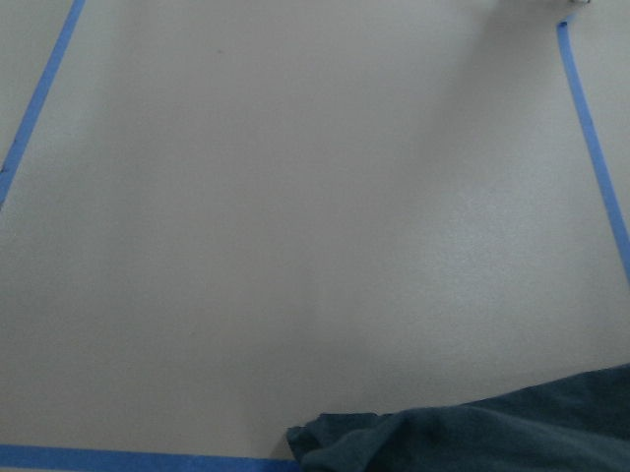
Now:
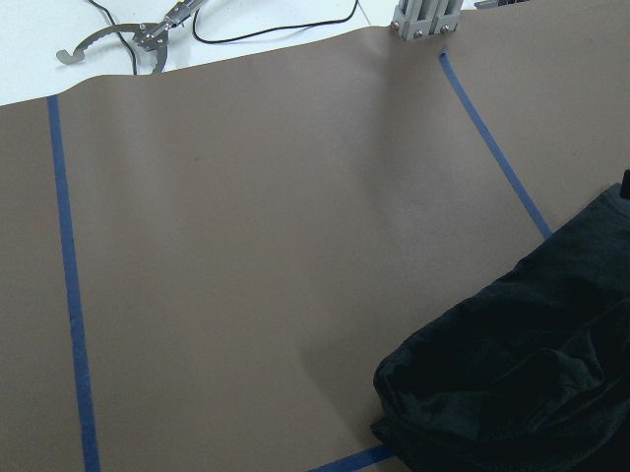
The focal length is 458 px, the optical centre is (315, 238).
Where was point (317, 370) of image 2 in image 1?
[252, 333]
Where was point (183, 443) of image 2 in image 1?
[52, 357]
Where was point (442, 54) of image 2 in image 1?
[563, 23]
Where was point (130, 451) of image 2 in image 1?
out of view
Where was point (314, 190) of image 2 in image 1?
[341, 125]
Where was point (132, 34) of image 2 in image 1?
out of view
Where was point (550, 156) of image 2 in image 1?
out of view
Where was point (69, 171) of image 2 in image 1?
[78, 24]
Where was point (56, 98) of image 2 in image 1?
out of view
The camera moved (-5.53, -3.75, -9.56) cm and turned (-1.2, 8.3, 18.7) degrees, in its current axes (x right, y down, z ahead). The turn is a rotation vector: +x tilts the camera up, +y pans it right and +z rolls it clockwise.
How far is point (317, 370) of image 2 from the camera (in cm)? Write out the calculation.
Match in image 1: (252, 333)
Lens distortion: small
Corrected for the turn = (252, 333) rotated by (1.2, -8.3, -18.7) degrees = (218, 352)
Parallax in x = 218 - 317 = -99 px
Pixels from centre = 218 - 315 = -97 px
Depth = (focal length · move right - pixels from centre · move ahead) / parallax = (458 · (-5.53) - (-97) · (-9.56)) / (-99) = (-2532.74 - 927.32) / (-99) = -3460.06 / (-99) = 35.0 cm
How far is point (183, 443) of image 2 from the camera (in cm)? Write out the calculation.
Match in image 1: (52, 357)
Lens distortion: small
Corrected for the turn = (52, 357) rotated by (1.2, -8.3, -18.7) degrees = (16, 453)
Parallax in x = 16 - 183 = -167 px
Pixels from centre = 16 - 315 = -299 px
Depth = (focal length · move right - pixels from centre · move ahead) / parallax = (458 · (-5.53) - (-299) · (-9.56)) / (-167) = (-2532.74 - 2858.44) / (-167) = -5391.18 / (-167) = 32.3 cm
